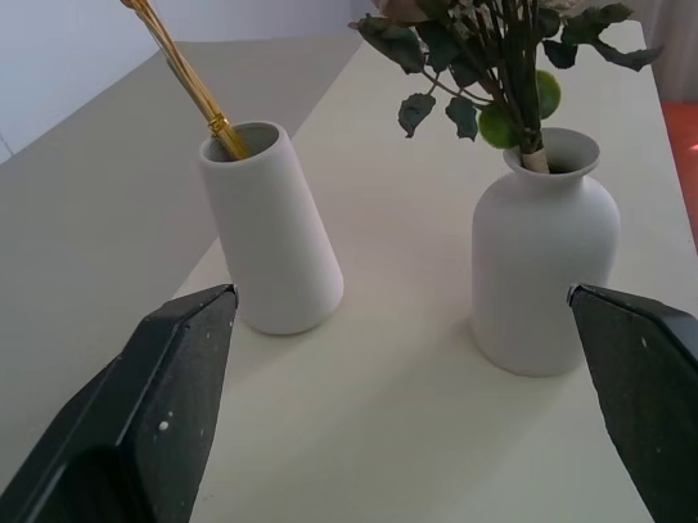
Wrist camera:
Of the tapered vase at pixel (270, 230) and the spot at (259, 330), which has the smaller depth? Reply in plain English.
In the depth comparison of the tapered vase at pixel (270, 230) and the spot at (259, 330), the closer one is the tapered vase at pixel (270, 230).
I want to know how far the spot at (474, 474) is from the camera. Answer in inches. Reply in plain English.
The spot at (474, 474) sits 10.9 inches from the camera.
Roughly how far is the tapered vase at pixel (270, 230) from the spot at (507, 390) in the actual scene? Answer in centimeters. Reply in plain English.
Going straight from the tapered vase at pixel (270, 230) to the spot at (507, 390) covers 17.8 centimeters.
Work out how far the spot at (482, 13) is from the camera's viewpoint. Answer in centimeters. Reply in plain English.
The spot at (482, 13) sits 20.8 centimeters from the camera.
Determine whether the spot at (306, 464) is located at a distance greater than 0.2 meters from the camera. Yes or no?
yes
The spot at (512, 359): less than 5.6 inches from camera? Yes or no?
no
